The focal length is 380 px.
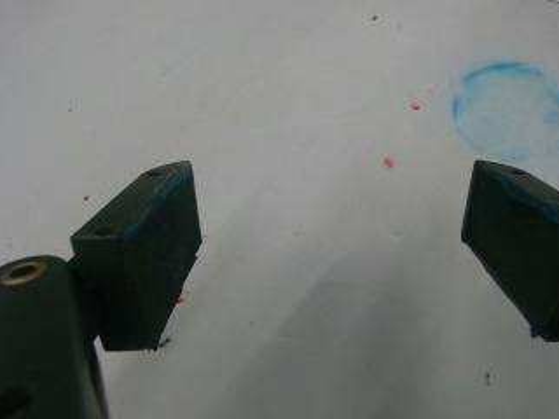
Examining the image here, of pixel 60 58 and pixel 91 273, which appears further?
pixel 60 58

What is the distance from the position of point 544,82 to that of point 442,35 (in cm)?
4.9

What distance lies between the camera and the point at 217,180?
16.2 cm

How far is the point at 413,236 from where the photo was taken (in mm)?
128

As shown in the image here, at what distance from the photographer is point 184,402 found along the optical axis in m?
0.124

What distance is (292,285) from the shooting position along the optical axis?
0.132 m

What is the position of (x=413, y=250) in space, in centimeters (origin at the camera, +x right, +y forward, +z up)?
(4.6, 12.6, -1.4)

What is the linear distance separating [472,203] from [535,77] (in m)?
0.086

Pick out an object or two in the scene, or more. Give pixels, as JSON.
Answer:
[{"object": "blue ring stain", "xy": [516, 105]}]

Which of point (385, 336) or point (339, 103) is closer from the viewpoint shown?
point (385, 336)

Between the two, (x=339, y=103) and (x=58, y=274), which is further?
(x=339, y=103)

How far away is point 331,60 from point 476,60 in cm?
6.4

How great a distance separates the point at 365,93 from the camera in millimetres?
163

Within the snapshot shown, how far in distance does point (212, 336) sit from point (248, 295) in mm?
18

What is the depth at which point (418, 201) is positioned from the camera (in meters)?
0.133

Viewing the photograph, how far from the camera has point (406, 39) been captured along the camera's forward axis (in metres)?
0.171

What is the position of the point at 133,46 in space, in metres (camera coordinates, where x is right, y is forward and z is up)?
(-0.084, 0.226, 0.094)

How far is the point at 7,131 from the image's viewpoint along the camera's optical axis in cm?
21.9
